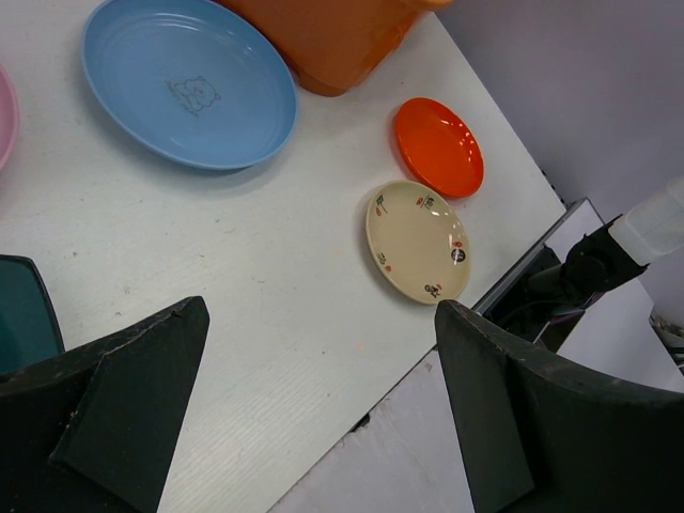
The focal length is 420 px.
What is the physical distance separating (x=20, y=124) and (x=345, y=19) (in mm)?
291

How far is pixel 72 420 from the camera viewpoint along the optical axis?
7.6 cm

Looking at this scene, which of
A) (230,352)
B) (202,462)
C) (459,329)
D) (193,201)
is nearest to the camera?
(459,329)

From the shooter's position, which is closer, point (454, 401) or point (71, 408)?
point (71, 408)

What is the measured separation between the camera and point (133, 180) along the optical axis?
0.355m

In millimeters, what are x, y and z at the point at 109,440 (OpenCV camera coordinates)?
(-47, 38, 88)

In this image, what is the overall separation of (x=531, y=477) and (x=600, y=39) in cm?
75.7

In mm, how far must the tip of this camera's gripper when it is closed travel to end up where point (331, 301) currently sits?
265

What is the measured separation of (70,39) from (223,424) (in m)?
0.360

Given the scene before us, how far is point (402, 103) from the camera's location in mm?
577

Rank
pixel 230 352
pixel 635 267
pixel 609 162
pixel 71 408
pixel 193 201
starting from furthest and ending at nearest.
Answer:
1. pixel 609 162
2. pixel 635 267
3. pixel 193 201
4. pixel 230 352
5. pixel 71 408

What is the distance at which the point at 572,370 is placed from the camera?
0.272 feet

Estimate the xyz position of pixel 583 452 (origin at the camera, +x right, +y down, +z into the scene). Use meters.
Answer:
(0.036, 0.028, 0.061)

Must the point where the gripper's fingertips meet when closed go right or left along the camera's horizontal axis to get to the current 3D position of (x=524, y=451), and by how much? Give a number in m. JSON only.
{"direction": "right", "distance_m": 0.042}

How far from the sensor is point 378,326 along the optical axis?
0.431 meters

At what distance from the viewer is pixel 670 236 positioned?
0.411 metres

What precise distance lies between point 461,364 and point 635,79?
715mm

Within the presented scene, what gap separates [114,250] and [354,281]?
0.223 m

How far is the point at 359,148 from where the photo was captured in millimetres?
505

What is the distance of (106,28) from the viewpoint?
37.1cm

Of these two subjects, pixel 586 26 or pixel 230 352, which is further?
pixel 586 26

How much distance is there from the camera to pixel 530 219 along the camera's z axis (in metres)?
0.638

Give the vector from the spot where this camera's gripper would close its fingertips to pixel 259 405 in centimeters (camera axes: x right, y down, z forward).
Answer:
(-5.6, 10.3, 19.5)

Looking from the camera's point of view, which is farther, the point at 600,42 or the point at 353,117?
the point at 600,42

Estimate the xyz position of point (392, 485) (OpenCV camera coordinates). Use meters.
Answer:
(0.053, 0.205, 0.379)

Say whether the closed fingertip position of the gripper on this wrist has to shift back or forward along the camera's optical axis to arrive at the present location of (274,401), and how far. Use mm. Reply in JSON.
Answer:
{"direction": "forward", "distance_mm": 203}

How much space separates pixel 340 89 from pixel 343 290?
0.229 metres
